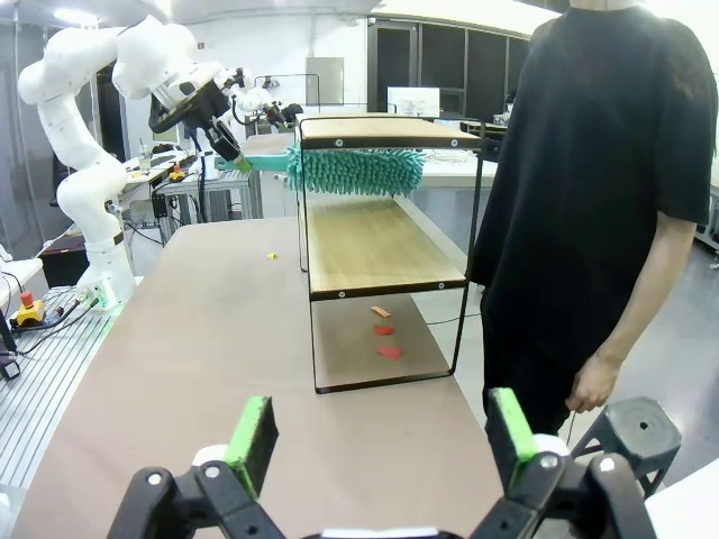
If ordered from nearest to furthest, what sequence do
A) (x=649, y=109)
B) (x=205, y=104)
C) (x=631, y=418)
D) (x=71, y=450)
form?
(x=649, y=109) → (x=71, y=450) → (x=205, y=104) → (x=631, y=418)

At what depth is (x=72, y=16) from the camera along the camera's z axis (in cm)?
320.8

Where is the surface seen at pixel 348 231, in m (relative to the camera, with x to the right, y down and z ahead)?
(-0.005, -0.083, 0.669)

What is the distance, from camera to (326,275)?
531mm

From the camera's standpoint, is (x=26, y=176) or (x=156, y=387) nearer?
(x=156, y=387)

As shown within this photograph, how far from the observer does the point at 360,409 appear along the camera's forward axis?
51.1 cm

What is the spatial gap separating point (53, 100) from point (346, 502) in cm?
106.9

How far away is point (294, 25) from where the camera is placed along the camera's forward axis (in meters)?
5.139

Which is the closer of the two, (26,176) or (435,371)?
(435,371)

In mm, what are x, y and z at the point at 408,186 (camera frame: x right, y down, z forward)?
(105, -179, 750)

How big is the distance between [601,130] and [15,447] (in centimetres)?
118.2

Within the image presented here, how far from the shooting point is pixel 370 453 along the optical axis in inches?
17.52

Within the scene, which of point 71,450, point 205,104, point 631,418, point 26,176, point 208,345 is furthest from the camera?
point 26,176

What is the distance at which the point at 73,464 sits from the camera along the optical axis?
0.419 meters

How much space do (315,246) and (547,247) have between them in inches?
14.05

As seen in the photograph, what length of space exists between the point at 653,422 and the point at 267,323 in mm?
1104

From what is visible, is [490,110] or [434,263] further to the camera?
[490,110]

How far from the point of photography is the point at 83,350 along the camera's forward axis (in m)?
0.885

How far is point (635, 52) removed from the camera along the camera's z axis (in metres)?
0.376

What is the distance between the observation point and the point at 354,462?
435 mm

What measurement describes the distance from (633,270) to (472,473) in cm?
35.9

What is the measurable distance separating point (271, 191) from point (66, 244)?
6.700 ft

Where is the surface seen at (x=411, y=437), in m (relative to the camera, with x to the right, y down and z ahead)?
(0.071, 0.184, 0.461)
